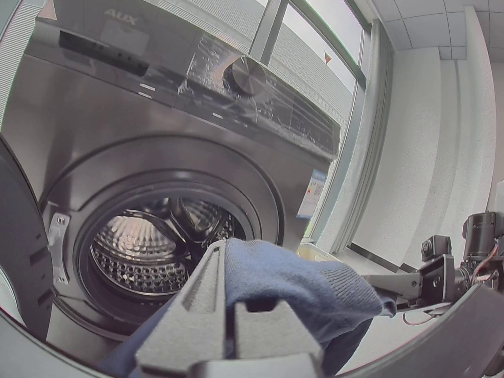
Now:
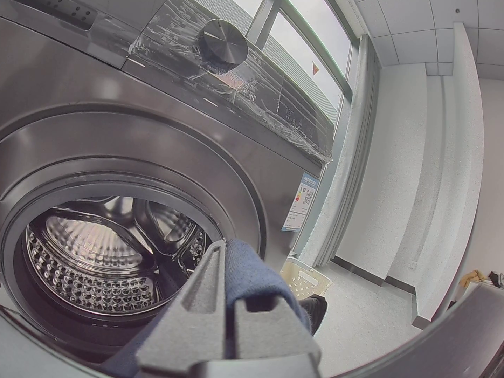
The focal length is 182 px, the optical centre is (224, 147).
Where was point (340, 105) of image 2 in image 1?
[355, 91]
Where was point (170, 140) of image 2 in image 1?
[211, 154]
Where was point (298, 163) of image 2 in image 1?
[309, 162]
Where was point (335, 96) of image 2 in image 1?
[350, 82]
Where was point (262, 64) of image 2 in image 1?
[277, 86]
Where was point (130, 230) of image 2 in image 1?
[166, 221]
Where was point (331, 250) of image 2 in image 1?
[347, 237]
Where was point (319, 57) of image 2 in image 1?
[332, 46]
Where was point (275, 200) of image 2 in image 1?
[290, 193]
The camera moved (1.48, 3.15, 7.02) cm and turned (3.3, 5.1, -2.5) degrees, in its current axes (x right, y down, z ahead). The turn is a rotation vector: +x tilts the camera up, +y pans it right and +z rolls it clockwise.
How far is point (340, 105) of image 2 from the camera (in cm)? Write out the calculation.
Same point in image 1: (355, 91)
Lens distortion: too large to triangulate
Depth by eye ≈ 190.7 cm
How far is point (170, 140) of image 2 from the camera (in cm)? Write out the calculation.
Same point in image 1: (211, 154)
Lens distortion: small
Corrected for the turn = (211, 154) rotated by (-3.3, -5.1, 2.5) degrees = (194, 164)
Disparity in x = 194 − 170 = 24 px
Pixels from centre = 194 − 224 = -30 px
Depth = (focal length × move right − pixels from centre × move ahead) / disparity = (182 × 1.48 − (-30) × 7.02) / 24 = (269.36 − (-210.6)) / 24 = 479.96 / 24 = 20.0 cm
